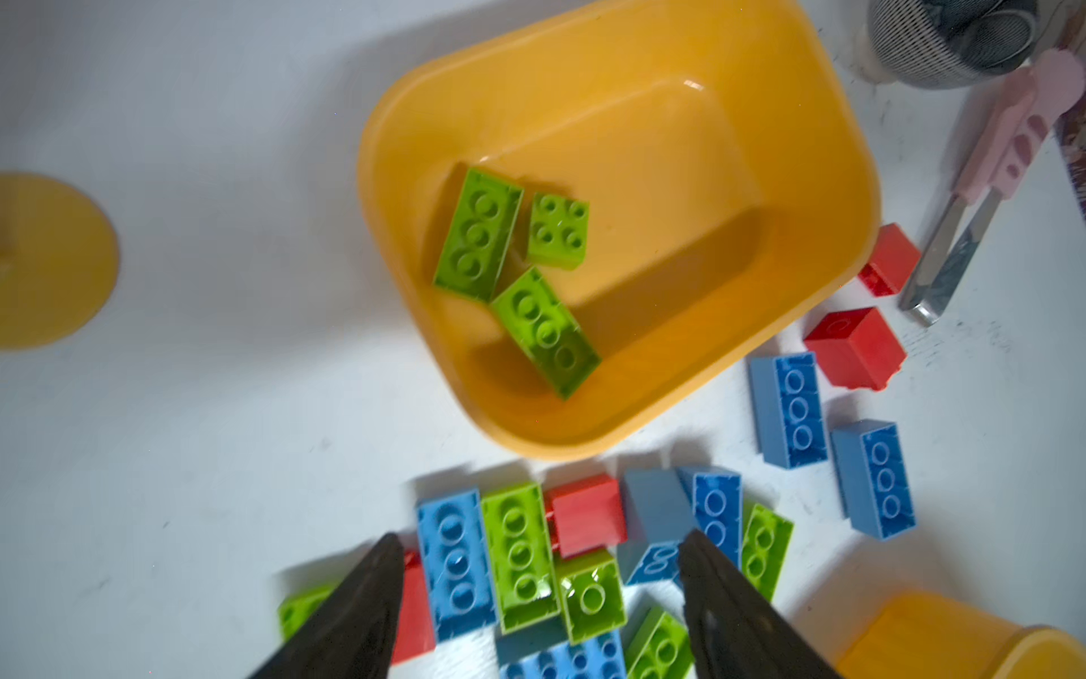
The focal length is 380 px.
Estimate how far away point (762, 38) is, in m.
0.212
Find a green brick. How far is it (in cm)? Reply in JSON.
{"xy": [477, 244], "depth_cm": 20.5}
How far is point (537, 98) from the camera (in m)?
0.202
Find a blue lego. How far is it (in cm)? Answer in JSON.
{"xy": [450, 519], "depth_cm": 19.8}
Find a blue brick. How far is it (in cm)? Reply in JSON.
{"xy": [865, 442], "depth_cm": 24.9}
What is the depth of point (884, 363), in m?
0.240
